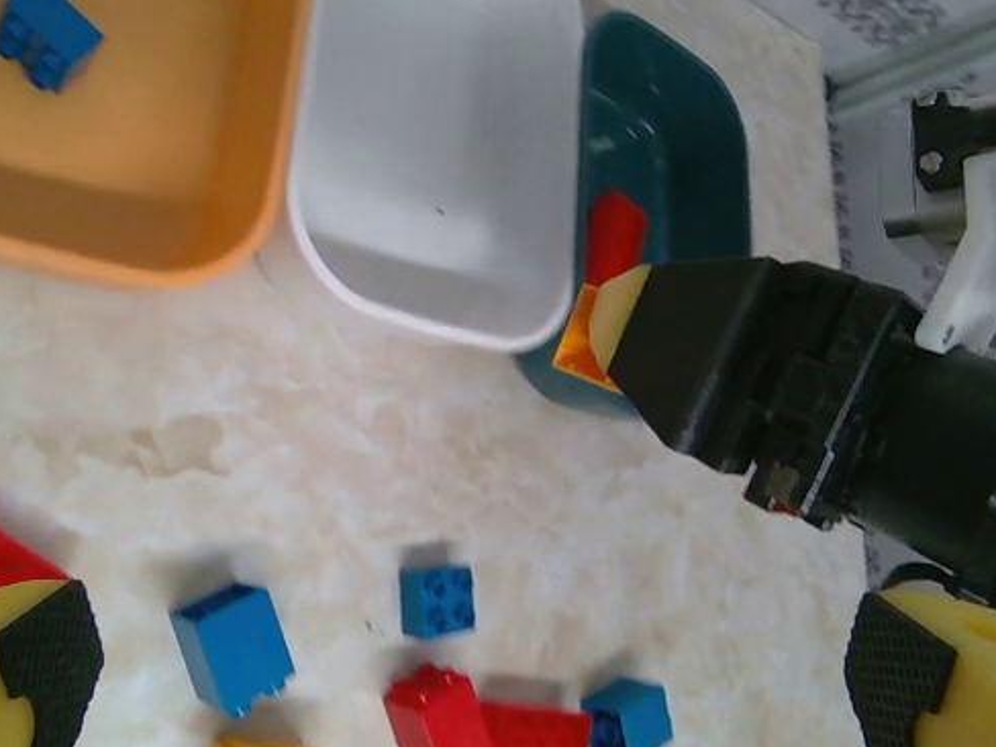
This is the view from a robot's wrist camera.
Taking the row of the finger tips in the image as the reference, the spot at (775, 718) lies below it.
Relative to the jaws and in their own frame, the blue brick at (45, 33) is 6 inches left, 2 inches up and 10 inches forward.
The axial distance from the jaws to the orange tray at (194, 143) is 12 inches.
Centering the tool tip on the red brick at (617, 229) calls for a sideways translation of 4 inches right.
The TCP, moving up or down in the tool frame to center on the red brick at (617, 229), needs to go 4 inches down.
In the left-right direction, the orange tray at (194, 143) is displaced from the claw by 5 inches left.
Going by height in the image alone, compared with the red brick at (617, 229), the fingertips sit lower.
